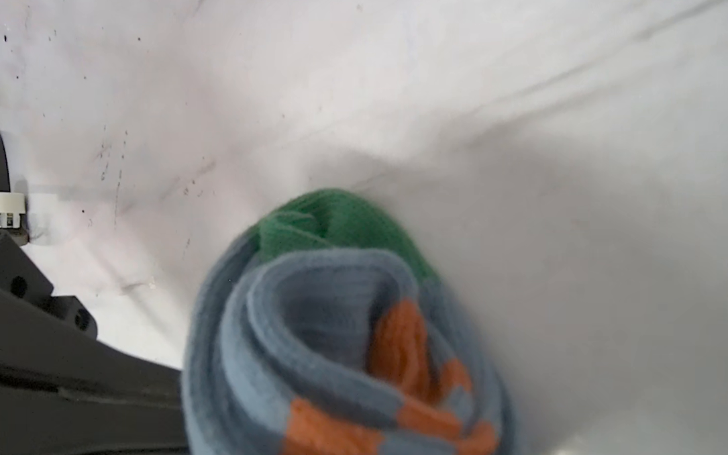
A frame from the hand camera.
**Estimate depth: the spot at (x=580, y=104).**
Approx. 7.6 cm.

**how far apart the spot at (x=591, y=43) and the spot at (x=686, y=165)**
Approx. 2.2 cm.

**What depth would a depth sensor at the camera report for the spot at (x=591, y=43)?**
Approx. 7.5 cm.

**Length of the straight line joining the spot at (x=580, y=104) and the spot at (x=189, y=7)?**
Approx. 13.4 cm.

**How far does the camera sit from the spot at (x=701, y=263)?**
Approx. 6.7 cm.

